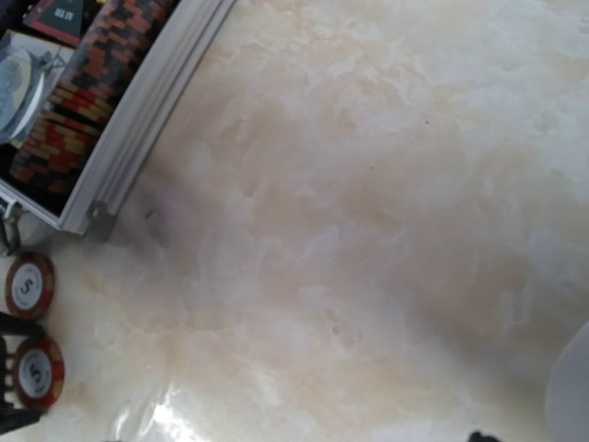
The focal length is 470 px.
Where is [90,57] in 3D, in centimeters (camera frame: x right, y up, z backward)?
(-9.5, 7.8, -20.8)

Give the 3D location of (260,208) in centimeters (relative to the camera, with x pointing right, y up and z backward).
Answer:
(-1.3, 0.6, -20.8)

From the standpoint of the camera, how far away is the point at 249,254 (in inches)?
8.07

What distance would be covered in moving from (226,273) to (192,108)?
0.291 feet

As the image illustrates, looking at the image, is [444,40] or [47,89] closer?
[444,40]

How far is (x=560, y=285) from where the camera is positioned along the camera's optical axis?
16.1cm

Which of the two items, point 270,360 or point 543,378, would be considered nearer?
point 543,378

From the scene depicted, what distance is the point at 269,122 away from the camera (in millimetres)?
217

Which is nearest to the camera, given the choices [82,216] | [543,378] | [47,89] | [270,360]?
[543,378]

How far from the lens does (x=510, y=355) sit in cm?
16.1

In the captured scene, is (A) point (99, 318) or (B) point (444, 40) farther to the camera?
(A) point (99, 318)

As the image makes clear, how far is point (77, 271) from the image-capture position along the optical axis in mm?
235

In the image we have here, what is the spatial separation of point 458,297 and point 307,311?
0.199ft

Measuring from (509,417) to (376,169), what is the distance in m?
0.111

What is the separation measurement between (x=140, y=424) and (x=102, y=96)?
156 mm

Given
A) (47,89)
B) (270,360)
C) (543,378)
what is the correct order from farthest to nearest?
(47,89) > (270,360) > (543,378)

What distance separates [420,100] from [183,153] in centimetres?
11.6

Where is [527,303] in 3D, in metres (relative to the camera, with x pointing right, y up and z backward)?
(0.089, -0.031, -0.164)

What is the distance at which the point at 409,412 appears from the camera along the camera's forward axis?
0.168 meters

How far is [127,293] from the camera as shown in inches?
8.72

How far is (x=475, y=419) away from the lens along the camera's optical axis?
16.0 centimetres

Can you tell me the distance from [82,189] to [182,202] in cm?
4.8

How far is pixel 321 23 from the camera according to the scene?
22.1 centimetres
